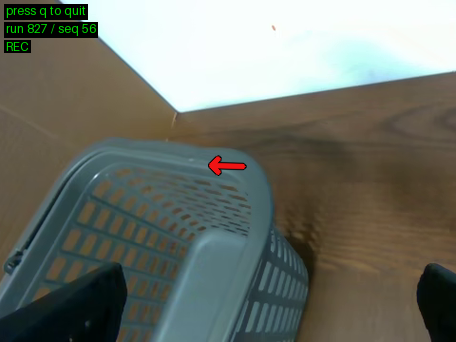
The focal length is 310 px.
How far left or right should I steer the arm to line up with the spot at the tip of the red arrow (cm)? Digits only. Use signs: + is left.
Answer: 5.3
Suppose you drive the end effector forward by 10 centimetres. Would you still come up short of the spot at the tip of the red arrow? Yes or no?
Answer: Yes
